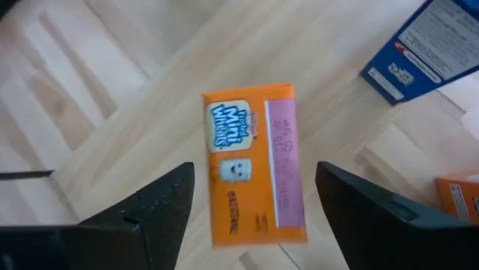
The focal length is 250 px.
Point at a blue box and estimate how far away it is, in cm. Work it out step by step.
Pixel: (428, 56)
Edges: (405, 24), (461, 77)
Span in pixels = √((461 - 405)² + (77 - 24)²) = 77 px
Real span ≈ 4.1 cm
Distance from the camera = focal length × real span / span in pixels = 250 × 4.1 / 77 = 13.3 cm
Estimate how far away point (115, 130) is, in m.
0.265
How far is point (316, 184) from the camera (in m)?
0.108
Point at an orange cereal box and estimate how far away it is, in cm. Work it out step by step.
Pixel: (257, 205)
Edges: (246, 87), (260, 243)
Span in pixels = √((260 - 246)² + (243 - 87)²) = 157 px
Real span ≈ 6.9 cm
Distance from the camera = focal length × real span / span in pixels = 250 × 6.9 / 157 = 11.0 cm
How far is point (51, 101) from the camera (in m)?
0.337
